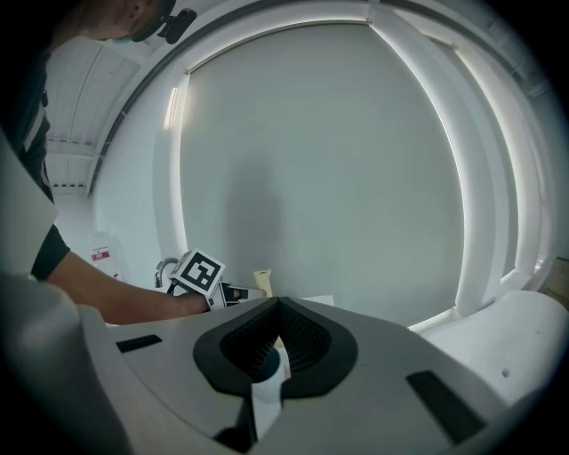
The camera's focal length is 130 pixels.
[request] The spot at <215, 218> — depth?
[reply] 59.6 centimeters
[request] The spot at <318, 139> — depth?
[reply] 46.9 centimeters
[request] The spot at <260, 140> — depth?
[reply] 51.6 centimeters
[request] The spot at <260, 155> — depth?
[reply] 52.3 centimeters
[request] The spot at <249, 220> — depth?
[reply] 56.0 centimeters
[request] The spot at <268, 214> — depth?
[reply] 54.1 centimeters
